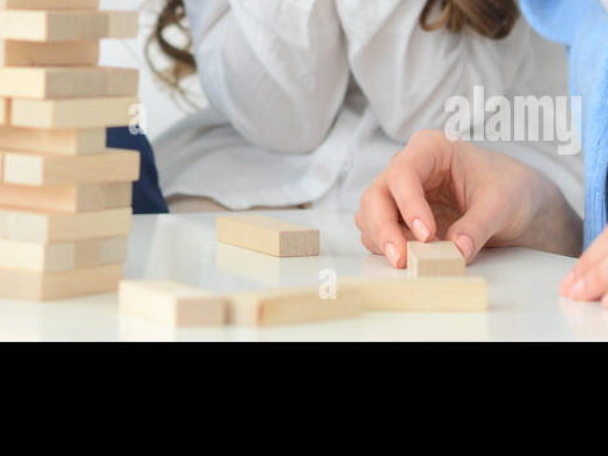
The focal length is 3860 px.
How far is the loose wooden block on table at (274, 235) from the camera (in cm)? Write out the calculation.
Edge pixels: (215, 227), (320, 244)
Actual span ≈ 5.9 cm
Span in pixels = sqrt((320 - 215)^2 + (244 - 227)^2) = 106 px
Distance from the camera = focal length * actual span / span in pixels = 3860 * 5.9 / 106 = 214.8 cm
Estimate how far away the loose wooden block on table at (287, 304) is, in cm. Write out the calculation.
Edge pixels: (230, 310), (361, 301)
Actual span ≈ 6.6 cm
Span in pixels = sqrt((361 - 230)^2 + (310 - 301)^2) = 131 px
Distance from the camera = focal length * actual span / span in pixels = 3860 * 6.6 / 131 = 194.5 cm
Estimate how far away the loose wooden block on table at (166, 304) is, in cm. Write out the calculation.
Edge pixels: (117, 298), (228, 312)
Actual span ≈ 5.6 cm
Span in pixels = sqrt((228 - 117)^2 + (312 - 298)^2) = 112 px
Distance from the camera = focal length * actual span / span in pixels = 3860 * 5.6 / 112 = 193.0 cm
